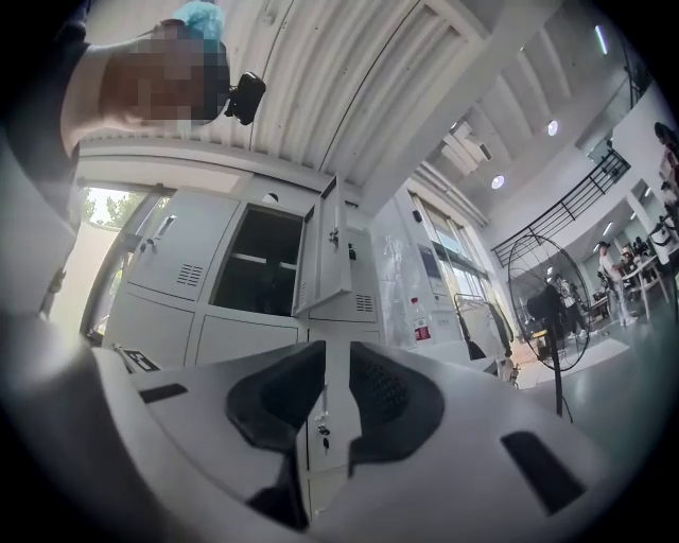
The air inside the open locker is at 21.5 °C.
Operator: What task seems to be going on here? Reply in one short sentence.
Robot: Someone seems to be using a gripper to open or close a locker door.
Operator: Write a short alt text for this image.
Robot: Gripper facing an open metal locker
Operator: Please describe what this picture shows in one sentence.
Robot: A fisheye view past two dark gripper jaws shows a set of light grey metal lockers with one door open, a person with a blurred face at the upper left, and a large bright hall with a black fan and people in the background.
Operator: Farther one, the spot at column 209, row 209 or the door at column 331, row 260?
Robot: The spot at column 209, row 209
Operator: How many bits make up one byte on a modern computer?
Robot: Eight bits
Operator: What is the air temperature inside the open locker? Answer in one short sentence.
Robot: The air inside the open locker is at 21.5 °C.
